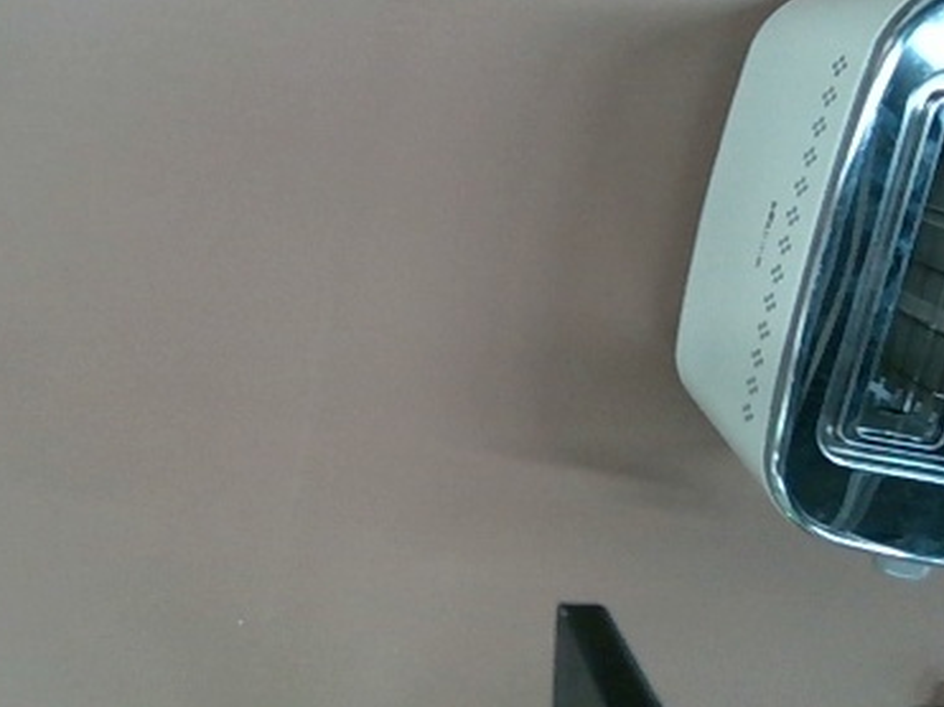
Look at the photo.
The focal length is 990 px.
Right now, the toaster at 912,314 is 0.374m from the gripper tips.
